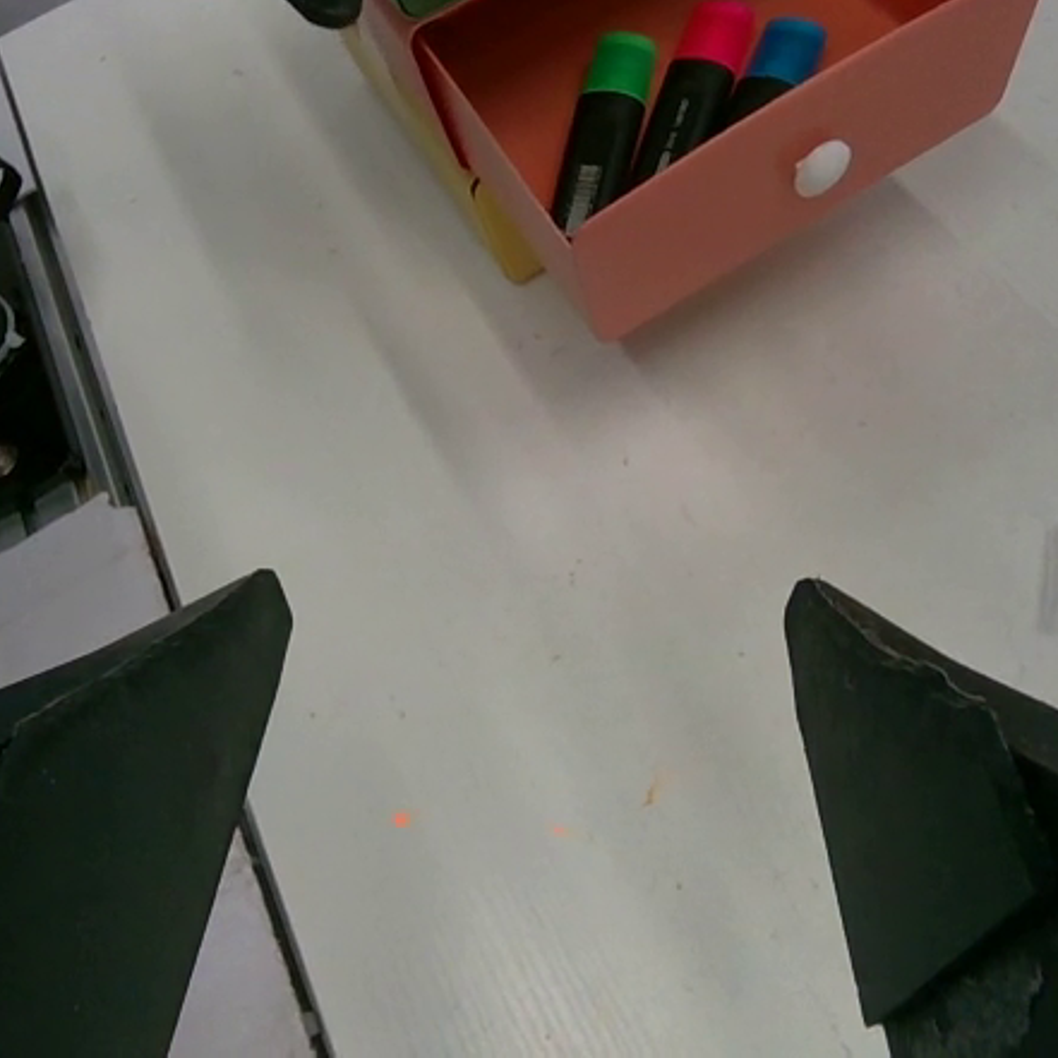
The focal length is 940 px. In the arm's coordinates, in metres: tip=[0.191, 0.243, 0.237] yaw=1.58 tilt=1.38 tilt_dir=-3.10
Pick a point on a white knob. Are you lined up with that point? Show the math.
White knob: at (826, 164)
Spot straight below the gripper: (663, 824)
Error right in the picture: about 0.073 m
Error up in the picture: about 0.189 m
Picture right, in the arm's axes = (cos(yaw), sin(yaw)) = (cos(1.58), sin(1.58)) = (-0.009, 1.000)
Picture up, in the arm's axes = (-sin(yaw), cos(yaw)) = (-1.000, -0.009)
Move = error right * picture right + error up * picture up = 0.073 * (-0.009, 1.000) + 0.189 * (-1.000, -0.009) = (-0.190, 0.071) m
Goal = tip + move = (0.191, 0.243) + (-0.190, 0.071) = (0.001, 0.314) m
Distance to move = sqrt((-0.190)^2 + 0.071^2) = 0.203 m
Lined up (within 0.02 m)? 0.203 >= 0.02, so no
